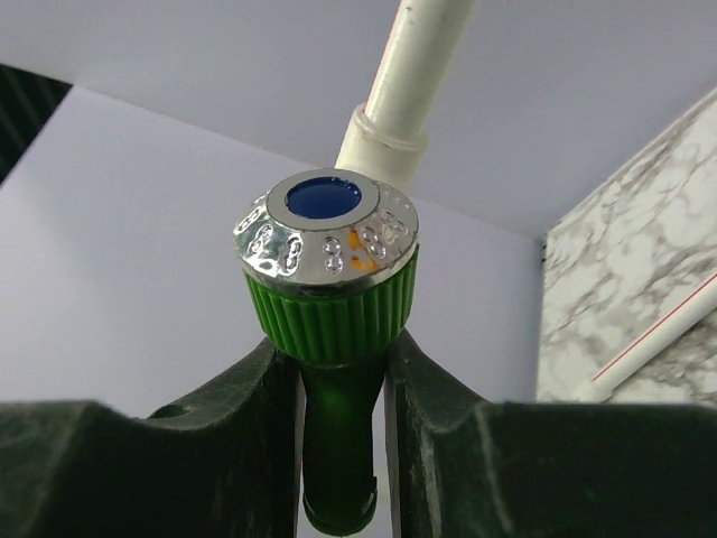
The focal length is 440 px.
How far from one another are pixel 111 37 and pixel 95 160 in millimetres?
196

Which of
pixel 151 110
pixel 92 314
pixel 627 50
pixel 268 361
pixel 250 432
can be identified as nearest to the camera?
pixel 250 432

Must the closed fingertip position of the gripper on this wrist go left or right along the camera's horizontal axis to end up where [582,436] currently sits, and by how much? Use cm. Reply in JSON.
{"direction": "right", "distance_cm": 2.2}

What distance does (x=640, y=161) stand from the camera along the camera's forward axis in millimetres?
628

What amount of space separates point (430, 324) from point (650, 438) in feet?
2.436

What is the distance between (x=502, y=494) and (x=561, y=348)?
0.706 m

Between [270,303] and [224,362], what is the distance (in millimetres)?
614

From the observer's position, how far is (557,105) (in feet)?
2.007

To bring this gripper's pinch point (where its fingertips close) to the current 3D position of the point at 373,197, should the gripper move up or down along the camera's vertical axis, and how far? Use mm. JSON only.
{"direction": "up", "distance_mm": 34}

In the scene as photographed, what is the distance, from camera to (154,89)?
2.487ft

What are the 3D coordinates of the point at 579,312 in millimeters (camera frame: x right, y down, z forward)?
(324, 59, 650)

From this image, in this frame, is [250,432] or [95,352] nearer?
[250,432]

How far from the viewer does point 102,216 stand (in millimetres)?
699

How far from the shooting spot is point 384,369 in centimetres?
11.0

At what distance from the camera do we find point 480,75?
598mm

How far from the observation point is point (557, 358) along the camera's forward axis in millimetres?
666

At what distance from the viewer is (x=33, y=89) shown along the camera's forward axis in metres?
2.133

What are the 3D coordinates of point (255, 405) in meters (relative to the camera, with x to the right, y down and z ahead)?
(-0.019, 0.024, 0.080)

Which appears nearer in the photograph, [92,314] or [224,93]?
[92,314]

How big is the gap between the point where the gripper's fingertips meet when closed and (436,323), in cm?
63.6

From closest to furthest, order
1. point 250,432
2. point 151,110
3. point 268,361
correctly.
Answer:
point 250,432
point 268,361
point 151,110

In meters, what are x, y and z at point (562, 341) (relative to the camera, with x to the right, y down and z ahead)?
(0.306, 0.105, 0.666)

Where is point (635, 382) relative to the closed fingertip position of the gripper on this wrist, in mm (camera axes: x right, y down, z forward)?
(321, 108, 352)

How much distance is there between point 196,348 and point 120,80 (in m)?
0.492

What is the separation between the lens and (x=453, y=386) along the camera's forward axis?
87mm

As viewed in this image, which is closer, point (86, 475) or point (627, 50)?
point (86, 475)
